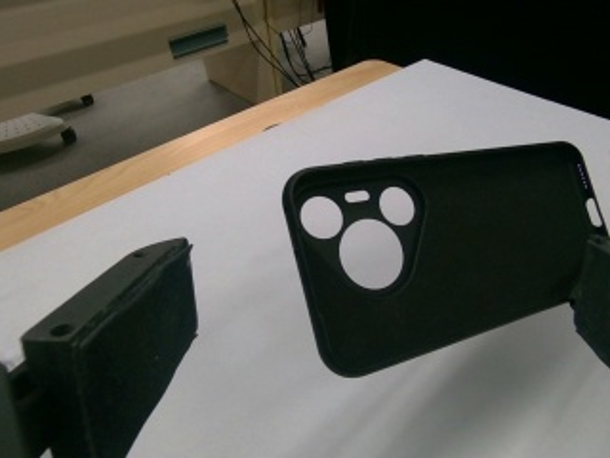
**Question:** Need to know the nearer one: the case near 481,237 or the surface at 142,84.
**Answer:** the case near 481,237

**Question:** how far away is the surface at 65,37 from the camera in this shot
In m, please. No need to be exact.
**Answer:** 1.19m

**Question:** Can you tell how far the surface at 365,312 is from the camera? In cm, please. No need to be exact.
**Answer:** 15cm

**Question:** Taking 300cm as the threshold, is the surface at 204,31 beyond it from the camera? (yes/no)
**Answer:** no

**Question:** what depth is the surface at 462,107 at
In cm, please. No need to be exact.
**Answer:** 47cm

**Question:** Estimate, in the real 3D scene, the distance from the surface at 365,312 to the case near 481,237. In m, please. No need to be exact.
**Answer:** 0.07m

